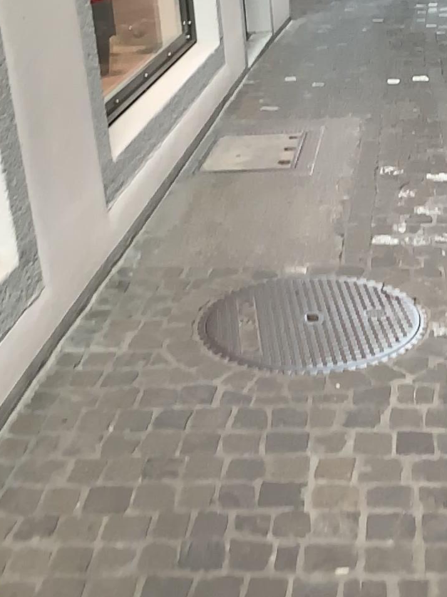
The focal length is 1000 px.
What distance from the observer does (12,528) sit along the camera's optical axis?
2.40m

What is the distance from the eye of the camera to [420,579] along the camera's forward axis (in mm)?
2113

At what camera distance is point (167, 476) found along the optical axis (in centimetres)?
252

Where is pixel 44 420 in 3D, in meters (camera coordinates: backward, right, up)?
(-2.81, -0.48, -0.32)

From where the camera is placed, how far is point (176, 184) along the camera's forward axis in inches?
181

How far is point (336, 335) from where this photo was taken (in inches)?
123

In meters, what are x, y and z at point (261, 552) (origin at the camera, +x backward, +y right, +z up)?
(-2.24, 0.08, -0.54)

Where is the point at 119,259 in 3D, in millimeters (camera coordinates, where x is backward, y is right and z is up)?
(-3783, -385, 145)

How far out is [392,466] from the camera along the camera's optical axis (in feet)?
8.09

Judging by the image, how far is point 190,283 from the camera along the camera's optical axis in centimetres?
357

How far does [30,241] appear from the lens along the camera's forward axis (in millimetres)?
3011

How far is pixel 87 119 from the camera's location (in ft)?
11.3
